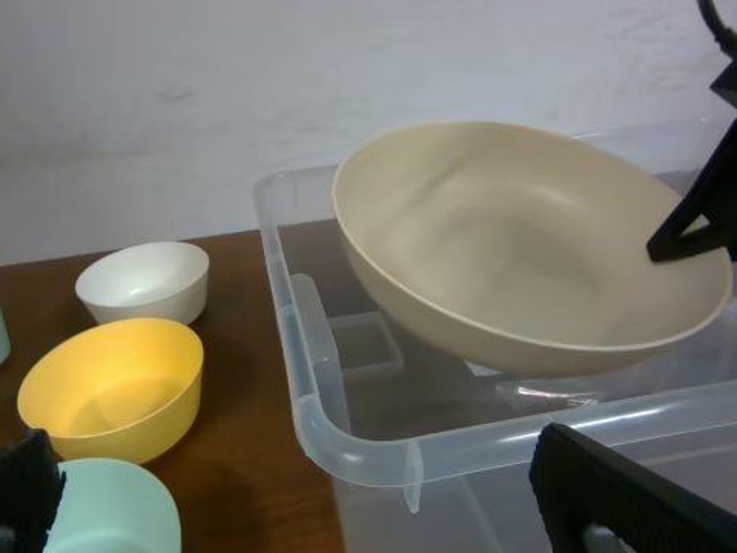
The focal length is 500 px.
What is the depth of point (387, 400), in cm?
34.8
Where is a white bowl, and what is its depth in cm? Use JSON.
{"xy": [143, 281], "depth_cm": 49.8}
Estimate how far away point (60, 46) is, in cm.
51.7
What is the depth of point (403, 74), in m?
0.58
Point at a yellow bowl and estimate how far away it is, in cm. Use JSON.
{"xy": [109, 390], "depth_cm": 37.3}
